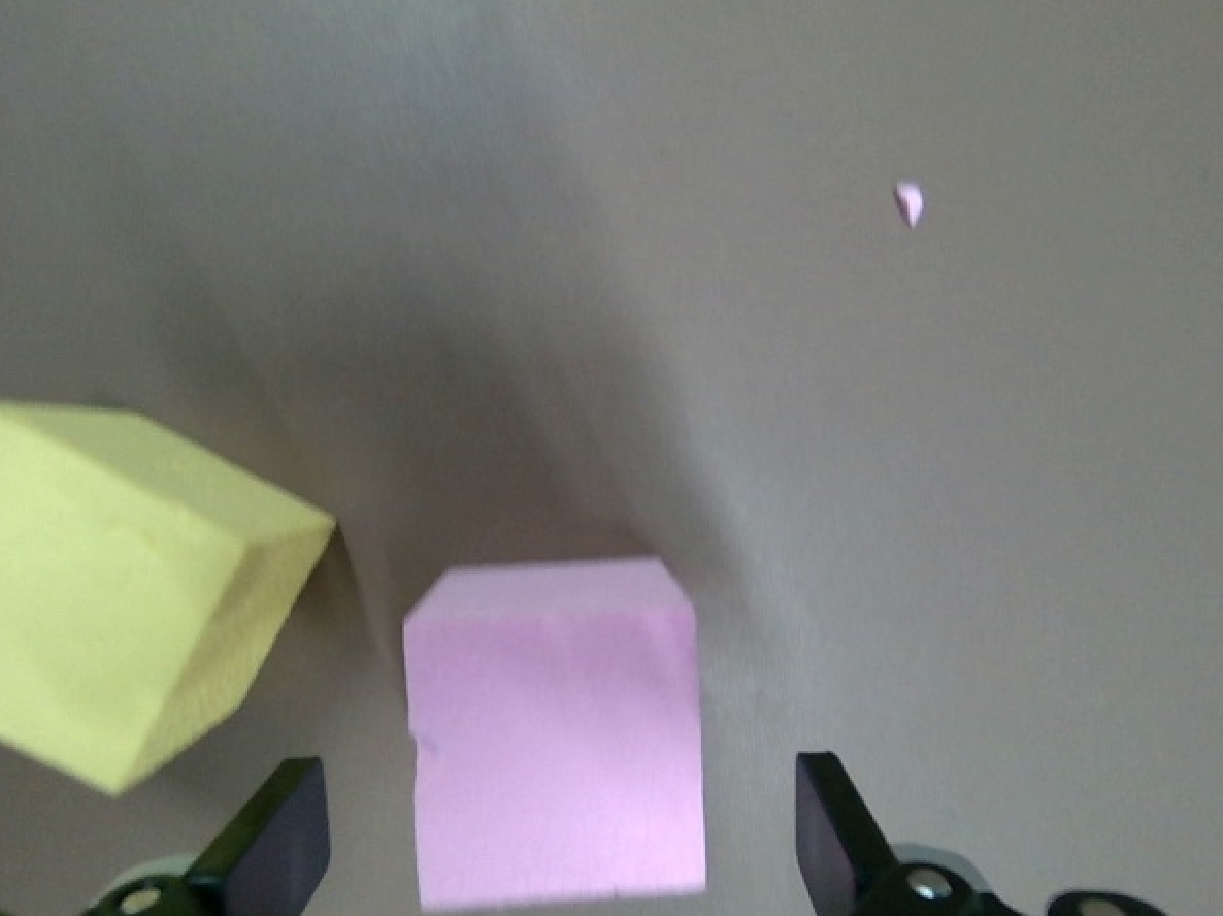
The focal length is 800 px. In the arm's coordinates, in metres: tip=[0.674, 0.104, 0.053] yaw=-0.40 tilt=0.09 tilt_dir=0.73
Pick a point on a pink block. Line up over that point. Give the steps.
Pink block: at (553, 760)
Where the gripper would land: (562, 759)
Offset right in the image: about -0.001 m
Offset up in the image: about 0.001 m
Image right, in the arm's axes = (cos(yaw), sin(yaw)) = (cos(-0.40), sin(-0.40)) = (0.921, -0.389)
Image up, in the arm's axes = (-sin(yaw), cos(yaw)) = (0.389, 0.921)
Move = offset right * image right + offset up * image up = -0.001 * (0.921, -0.389) + 0.001 * (0.389, 0.921) = (-0.001, 0.001) m
Goal = tip + move = (0.674, 0.104) + (-0.001, 0.001) = (0.673, 0.105) m
Distance to move = sqrt((-0.001)^2 + 0.001^2) = 0.001 m
Already lined up (within 0.02 m)? 0.001 < 0.02, so yes
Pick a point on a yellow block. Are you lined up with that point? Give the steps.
Yellow block: at (118, 582)
Where the gripper would land: (562, 759)
Offset right in the image: about -0.090 m
Offset up in the image: about 0.038 m
Image right, in the arm's axes = (cos(yaw), sin(yaw)) = (cos(-0.40), sin(-0.40)) = (0.921, -0.389)
Image up, in the arm's axes = (-sin(yaw), cos(yaw)) = (0.389, 0.921)
Move = offset right * image right + offset up * image up = -0.090 * (0.921, -0.389) + 0.038 * (0.389, 0.921) = (-0.068, 0.070) m
Goal = tip + move = (0.674, 0.104) + (-0.068, 0.070) = (0.606, 0.174) m
Distance to move = sqrt((-0.068)^2 + 0.070^2) = 0.098 m
Lined up (within 0.02 m)? 0.098 >= 0.02, so no
